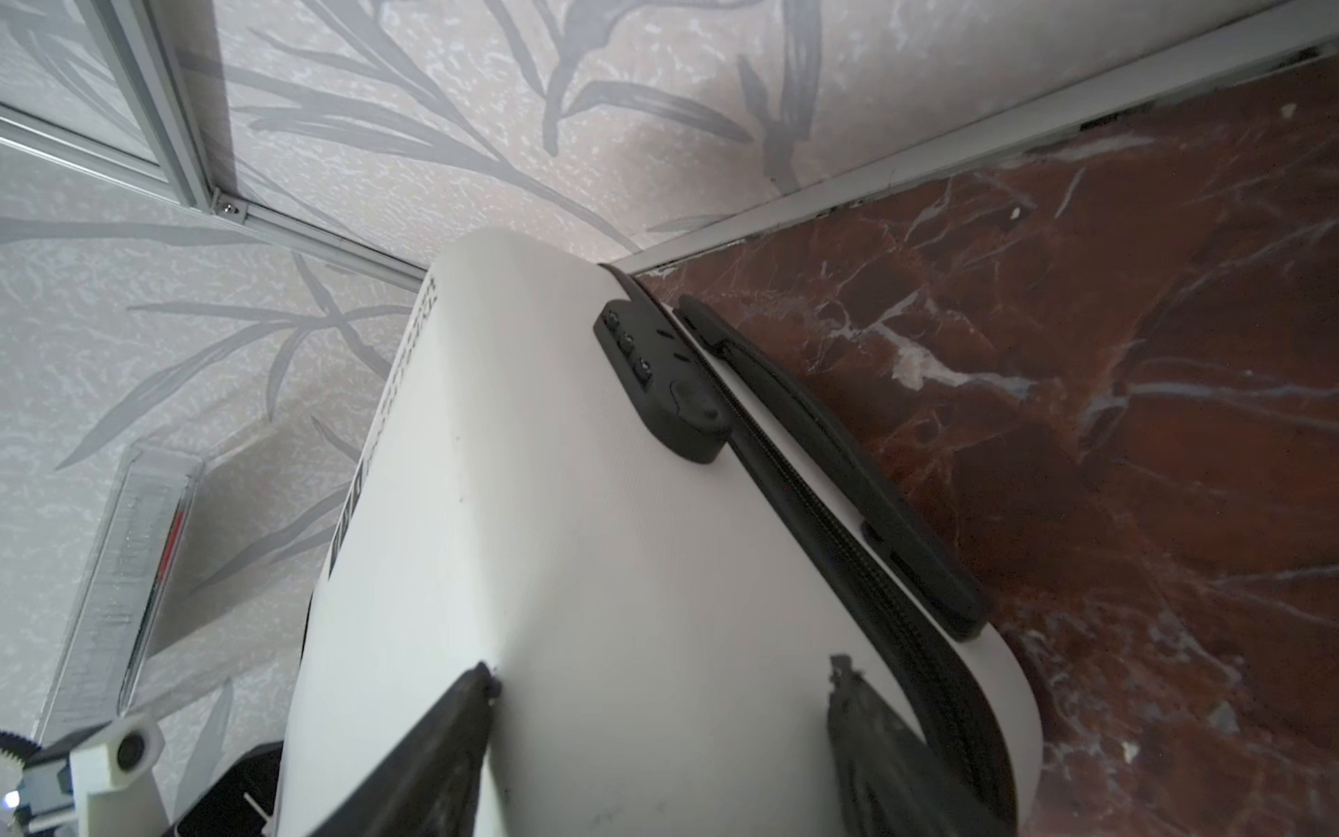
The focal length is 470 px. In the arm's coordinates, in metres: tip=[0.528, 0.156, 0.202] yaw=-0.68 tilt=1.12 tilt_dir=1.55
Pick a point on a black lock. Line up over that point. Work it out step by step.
Black lock: pixel (667, 385)
Where the gripper would land: (646, 692)
Gap right in the picture ≈ -0.026 m, ignoring height (the point only appears right of the landing spot because of the viewpoint)
Gap up in the picture ≈ 0.078 m
Picture right, in the arm's axes = (cos(yaw), sin(yaw)) = (cos(-0.68), sin(-0.68)) = (0.778, -0.629)
Picture up, in the arm's axes = (-sin(yaw), cos(yaw)) = (0.629, 0.778)
Move = gap right × picture right + gap up × picture up = -0.026 × (0.778, -0.629) + 0.078 × (0.629, 0.778) = (0.029, 0.077) m
New position = tip + move = (0.528, 0.156) + (0.029, 0.077) = (0.557, 0.233) m
Length of the move = √(0.029² + 0.077²) = 0.082 m
Lined up already (within 0.02 m)? 0.082 ≥ 0.02, so no
